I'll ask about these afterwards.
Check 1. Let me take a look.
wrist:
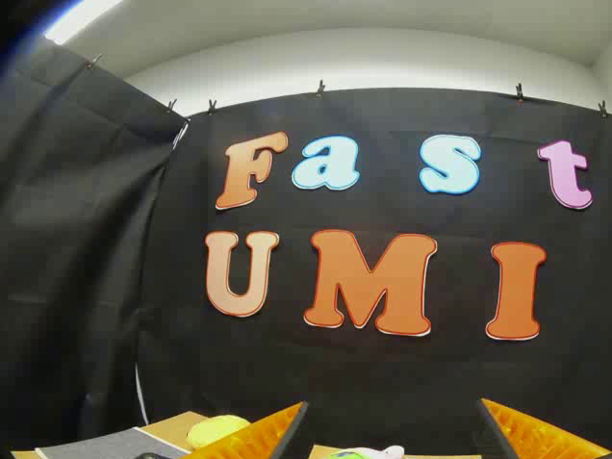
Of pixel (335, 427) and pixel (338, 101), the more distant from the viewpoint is pixel (338, 101).
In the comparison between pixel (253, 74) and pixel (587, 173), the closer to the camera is pixel (587, 173).
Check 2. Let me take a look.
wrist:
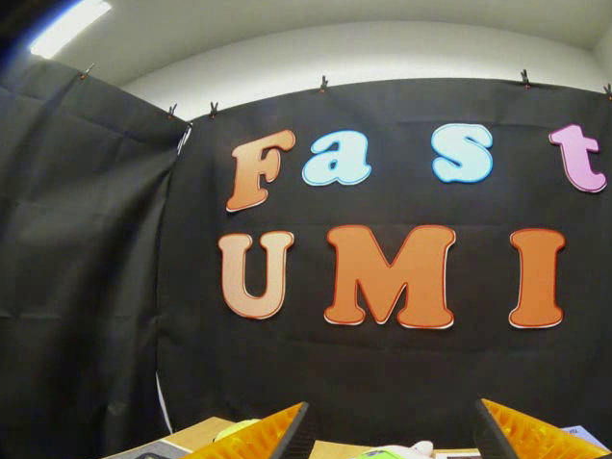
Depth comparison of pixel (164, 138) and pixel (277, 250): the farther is pixel (164, 138).
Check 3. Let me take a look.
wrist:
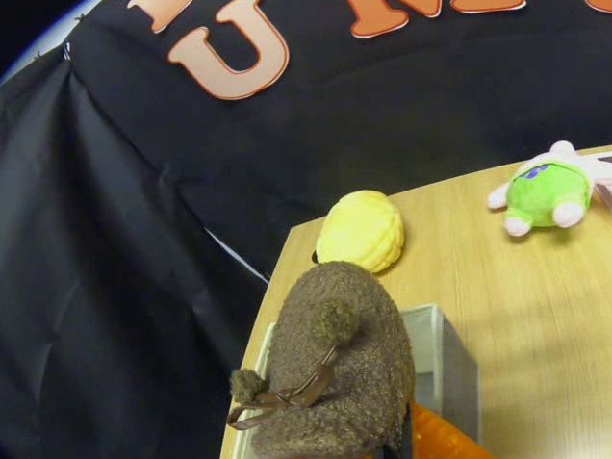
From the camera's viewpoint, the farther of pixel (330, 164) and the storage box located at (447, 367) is pixel (330, 164).
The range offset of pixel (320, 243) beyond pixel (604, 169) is 257 millimeters.
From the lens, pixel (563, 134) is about 502 millimeters away.
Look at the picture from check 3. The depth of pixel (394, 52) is 538 millimeters.
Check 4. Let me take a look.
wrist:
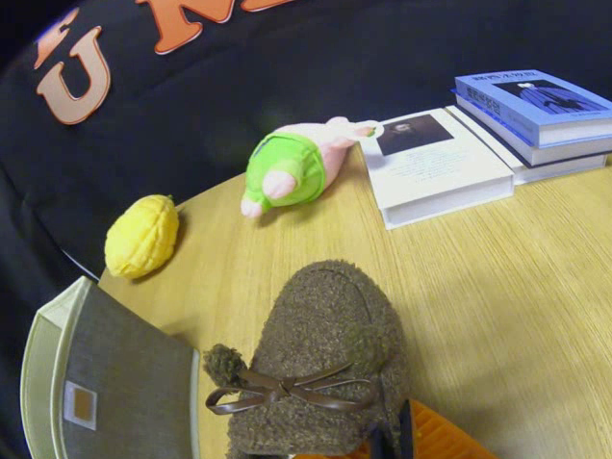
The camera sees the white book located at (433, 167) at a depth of 361 millimeters.
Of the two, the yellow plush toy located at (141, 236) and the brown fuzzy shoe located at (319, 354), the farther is the yellow plush toy.
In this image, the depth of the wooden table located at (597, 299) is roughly 177 millimeters.
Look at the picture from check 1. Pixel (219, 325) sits 1000 millimeters from the camera.
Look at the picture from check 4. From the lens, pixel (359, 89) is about 622 millimeters away.
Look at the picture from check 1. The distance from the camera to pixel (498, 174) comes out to 878 millimeters.
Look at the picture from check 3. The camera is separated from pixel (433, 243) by 511 millimeters.
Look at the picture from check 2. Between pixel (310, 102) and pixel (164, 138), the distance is 728 millimeters.
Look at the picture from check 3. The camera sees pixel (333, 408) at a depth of 97 millimeters.
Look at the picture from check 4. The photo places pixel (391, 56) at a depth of 562 millimeters.
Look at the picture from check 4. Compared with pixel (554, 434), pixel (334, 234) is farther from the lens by 273 millimeters.
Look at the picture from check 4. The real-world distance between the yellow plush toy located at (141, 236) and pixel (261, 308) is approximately 291 millimeters.
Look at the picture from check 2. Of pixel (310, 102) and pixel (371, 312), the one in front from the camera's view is pixel (371, 312).
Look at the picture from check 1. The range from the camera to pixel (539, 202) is 793 millimeters.
